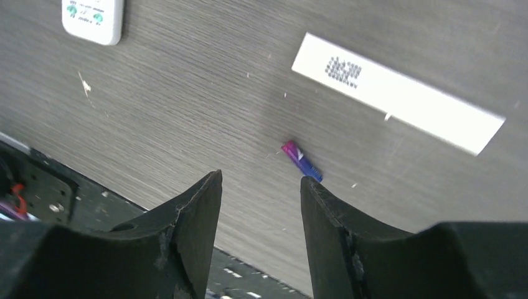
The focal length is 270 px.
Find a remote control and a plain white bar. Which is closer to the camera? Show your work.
Remote control: pixel (92, 17), depth: about 21.5 cm
Plain white bar: pixel (459, 123), depth: about 19.3 cm
Comparison: 19.3 < 21.5
Answer: plain white bar
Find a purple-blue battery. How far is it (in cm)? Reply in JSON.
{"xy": [290, 149], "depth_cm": 22.5}
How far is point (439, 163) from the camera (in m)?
0.205
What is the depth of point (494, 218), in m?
0.207
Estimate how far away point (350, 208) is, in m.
0.097
